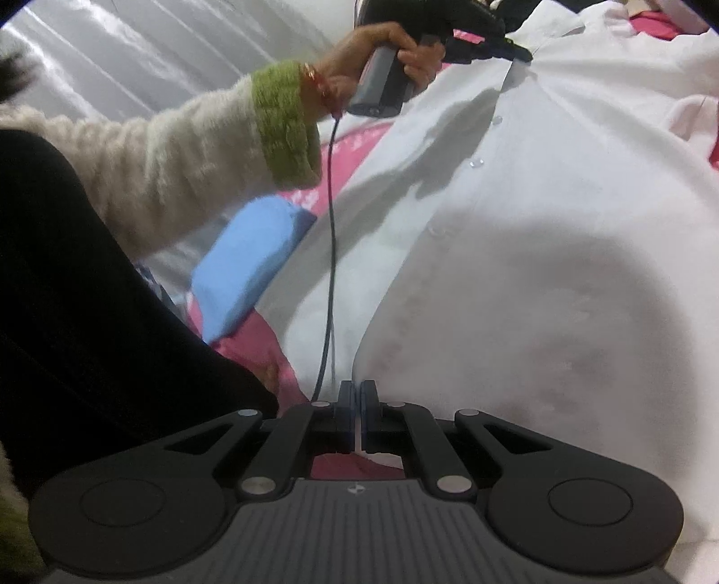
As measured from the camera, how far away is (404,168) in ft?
1.199

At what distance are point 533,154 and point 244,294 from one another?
399 mm

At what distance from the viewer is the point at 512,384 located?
0.173 meters

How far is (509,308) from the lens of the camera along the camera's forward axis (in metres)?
0.197

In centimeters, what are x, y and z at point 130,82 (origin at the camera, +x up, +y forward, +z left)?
(92.4, 90.0, 93.1)

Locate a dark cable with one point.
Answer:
[331, 216]

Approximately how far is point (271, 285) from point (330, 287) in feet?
0.449

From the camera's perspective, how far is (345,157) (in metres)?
0.498

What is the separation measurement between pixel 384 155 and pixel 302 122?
191 mm

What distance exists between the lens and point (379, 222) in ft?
1.125

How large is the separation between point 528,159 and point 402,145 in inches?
7.73

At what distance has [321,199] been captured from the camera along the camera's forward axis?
0.470 meters

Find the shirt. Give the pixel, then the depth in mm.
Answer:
(517, 279), 203 mm

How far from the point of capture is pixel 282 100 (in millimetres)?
237

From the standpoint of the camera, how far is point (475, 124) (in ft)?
1.059

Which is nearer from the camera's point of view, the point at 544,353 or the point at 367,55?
the point at 544,353

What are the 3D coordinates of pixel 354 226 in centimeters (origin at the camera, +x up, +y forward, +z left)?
(9.2, 37.1, 0.3)

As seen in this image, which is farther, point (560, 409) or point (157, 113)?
point (157, 113)

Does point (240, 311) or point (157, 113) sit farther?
point (157, 113)
